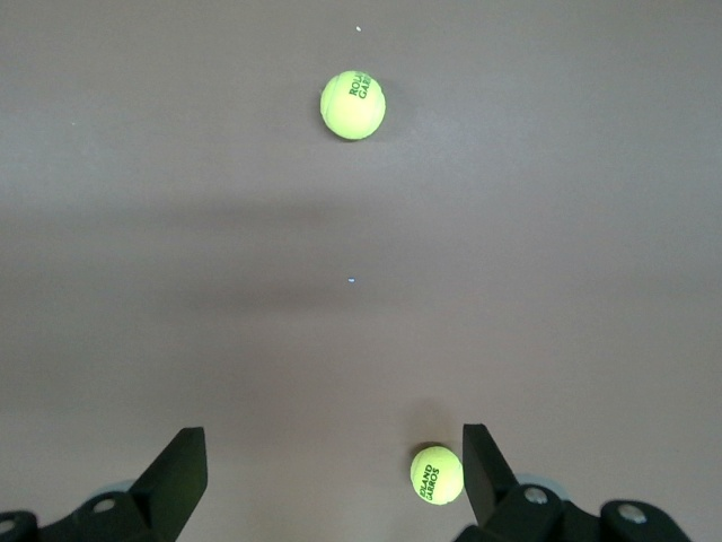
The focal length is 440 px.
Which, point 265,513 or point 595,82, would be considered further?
point 265,513

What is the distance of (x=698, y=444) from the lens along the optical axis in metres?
0.589

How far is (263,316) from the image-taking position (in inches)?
21.42

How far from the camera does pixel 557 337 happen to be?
0.553 meters

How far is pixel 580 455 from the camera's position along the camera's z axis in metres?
0.591

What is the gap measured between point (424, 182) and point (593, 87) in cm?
21.6

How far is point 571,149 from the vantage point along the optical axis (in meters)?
0.502

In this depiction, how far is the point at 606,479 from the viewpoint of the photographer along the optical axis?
0.600m

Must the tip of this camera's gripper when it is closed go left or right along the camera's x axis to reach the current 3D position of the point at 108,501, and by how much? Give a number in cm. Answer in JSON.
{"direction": "left", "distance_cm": 5.1}

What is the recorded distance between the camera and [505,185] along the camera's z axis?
51.1 cm

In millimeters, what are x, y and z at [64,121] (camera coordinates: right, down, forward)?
(-339, -172, 491)

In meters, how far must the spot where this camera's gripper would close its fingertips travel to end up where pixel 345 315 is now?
0.381

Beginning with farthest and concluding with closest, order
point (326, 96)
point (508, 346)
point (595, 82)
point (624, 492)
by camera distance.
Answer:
point (624, 492), point (508, 346), point (595, 82), point (326, 96)

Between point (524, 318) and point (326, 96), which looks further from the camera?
point (524, 318)

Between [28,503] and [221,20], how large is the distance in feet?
2.237

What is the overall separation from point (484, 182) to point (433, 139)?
3.06 inches

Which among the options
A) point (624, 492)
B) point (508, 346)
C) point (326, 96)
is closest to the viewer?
point (326, 96)

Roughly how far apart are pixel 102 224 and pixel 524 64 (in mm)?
521

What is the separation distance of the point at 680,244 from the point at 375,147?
0.390 m

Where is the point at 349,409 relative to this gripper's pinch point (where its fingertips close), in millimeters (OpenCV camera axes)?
(-8, 119, 409)

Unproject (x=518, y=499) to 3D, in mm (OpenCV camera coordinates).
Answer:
(37, 54, 103)

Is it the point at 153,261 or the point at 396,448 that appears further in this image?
the point at 396,448

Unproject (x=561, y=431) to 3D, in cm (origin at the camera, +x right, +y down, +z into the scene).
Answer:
(26.6, 21.4, 58.3)

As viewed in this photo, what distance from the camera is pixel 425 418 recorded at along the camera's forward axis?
0.577 meters

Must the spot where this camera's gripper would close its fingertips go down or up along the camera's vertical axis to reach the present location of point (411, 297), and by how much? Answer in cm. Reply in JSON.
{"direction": "up", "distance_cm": 2.9}

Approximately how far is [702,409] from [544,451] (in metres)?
0.215

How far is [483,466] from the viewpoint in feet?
0.400
